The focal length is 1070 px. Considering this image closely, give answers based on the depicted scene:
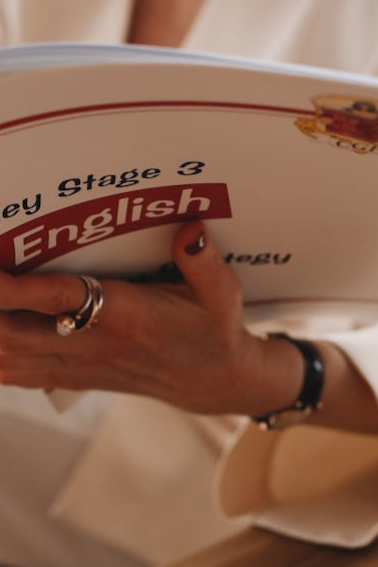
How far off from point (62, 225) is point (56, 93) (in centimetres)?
10

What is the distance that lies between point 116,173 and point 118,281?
0.10 meters

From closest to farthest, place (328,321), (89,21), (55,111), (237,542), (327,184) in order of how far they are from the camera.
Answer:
1. (55,111)
2. (327,184)
3. (237,542)
4. (328,321)
5. (89,21)

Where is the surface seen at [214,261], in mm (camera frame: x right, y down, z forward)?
(14, -13, 620)

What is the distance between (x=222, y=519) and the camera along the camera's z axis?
95 centimetres

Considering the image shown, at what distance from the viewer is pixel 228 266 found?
0.64m

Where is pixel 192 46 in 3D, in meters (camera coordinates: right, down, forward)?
(0.00, -0.23, 1.01)

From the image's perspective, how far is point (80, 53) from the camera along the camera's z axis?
0.48m

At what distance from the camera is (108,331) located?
2.07 ft

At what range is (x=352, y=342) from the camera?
0.75 meters

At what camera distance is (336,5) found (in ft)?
3.21

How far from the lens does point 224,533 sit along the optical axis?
954mm

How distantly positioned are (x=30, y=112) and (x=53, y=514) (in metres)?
0.58

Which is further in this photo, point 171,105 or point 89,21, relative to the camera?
point 89,21

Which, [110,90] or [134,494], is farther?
[134,494]

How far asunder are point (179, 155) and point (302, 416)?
0.83 ft

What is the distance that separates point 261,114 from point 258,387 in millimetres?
228

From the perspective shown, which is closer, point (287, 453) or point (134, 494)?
point (287, 453)

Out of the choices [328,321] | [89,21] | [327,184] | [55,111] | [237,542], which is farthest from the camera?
[89,21]

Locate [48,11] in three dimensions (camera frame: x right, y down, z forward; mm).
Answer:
(-159, -309, 1204)

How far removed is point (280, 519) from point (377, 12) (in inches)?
18.7

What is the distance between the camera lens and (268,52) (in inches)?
39.1

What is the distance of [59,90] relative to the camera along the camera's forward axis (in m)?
0.49
